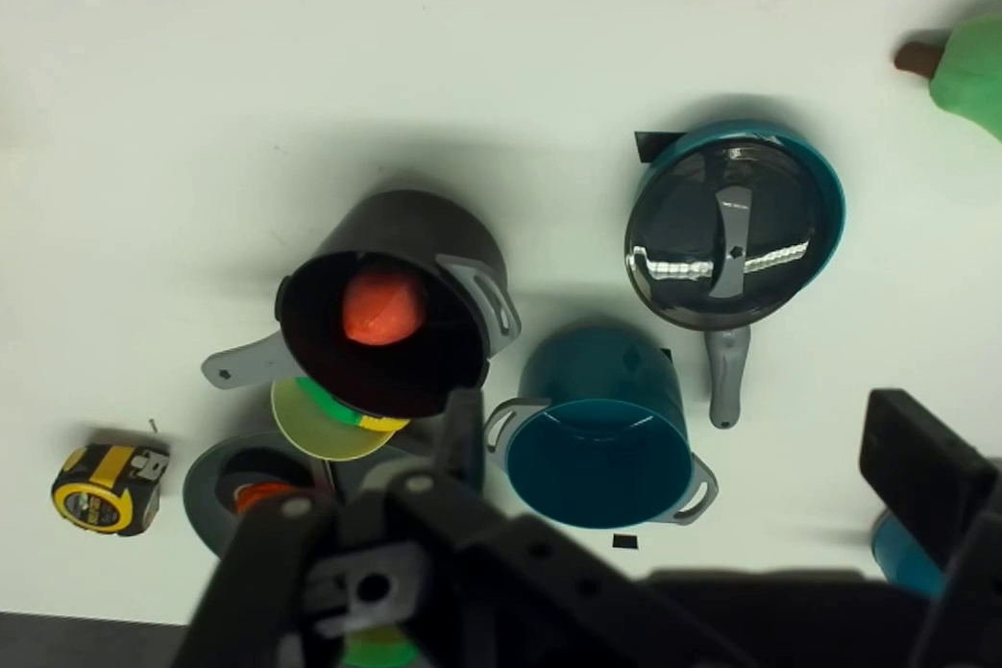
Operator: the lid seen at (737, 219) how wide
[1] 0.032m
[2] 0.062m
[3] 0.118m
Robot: [3] 0.118m
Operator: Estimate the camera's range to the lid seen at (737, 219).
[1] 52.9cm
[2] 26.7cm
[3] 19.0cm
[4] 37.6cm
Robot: [4] 37.6cm
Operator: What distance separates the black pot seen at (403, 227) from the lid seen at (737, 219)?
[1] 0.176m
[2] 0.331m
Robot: [1] 0.176m
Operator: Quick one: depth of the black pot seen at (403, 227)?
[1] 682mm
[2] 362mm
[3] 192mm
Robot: [2] 362mm
